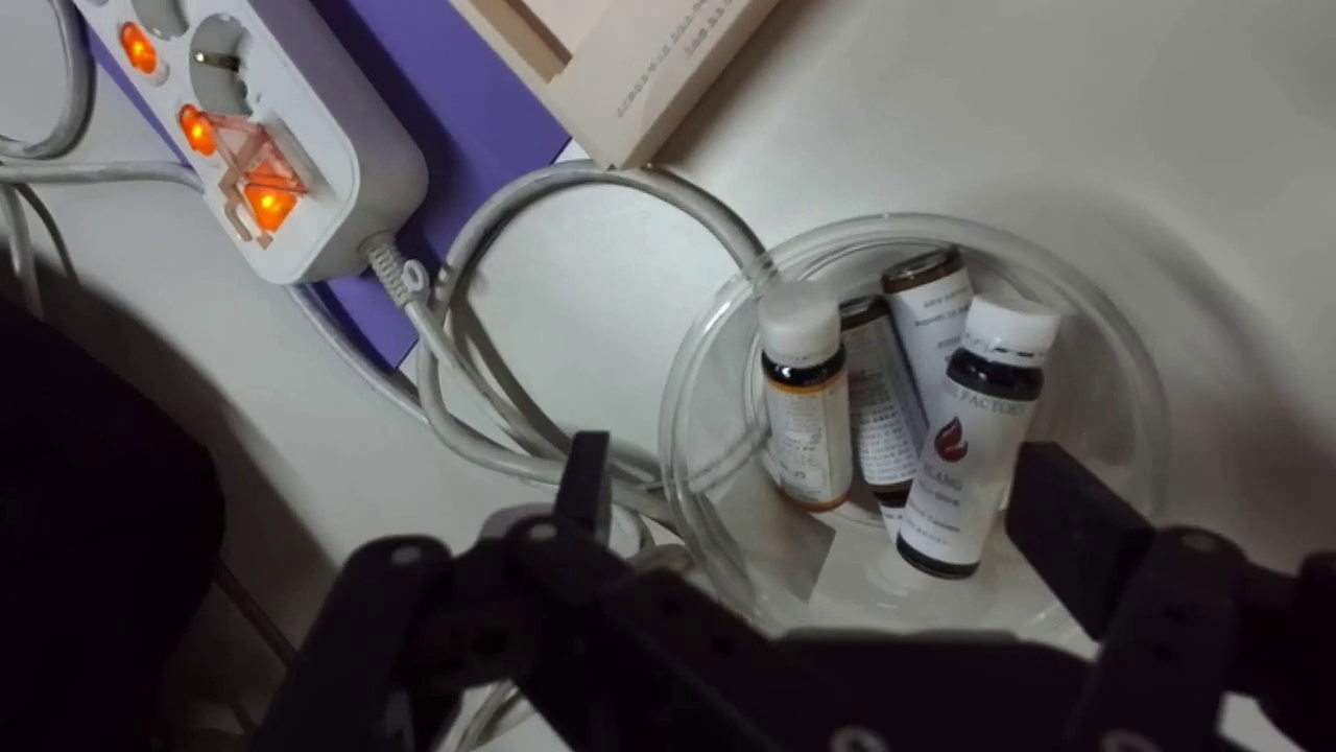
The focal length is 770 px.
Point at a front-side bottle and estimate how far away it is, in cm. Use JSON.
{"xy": [995, 377], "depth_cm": 20.0}
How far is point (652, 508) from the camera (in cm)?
28.7
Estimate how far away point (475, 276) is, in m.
0.32
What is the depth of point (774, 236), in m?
0.27
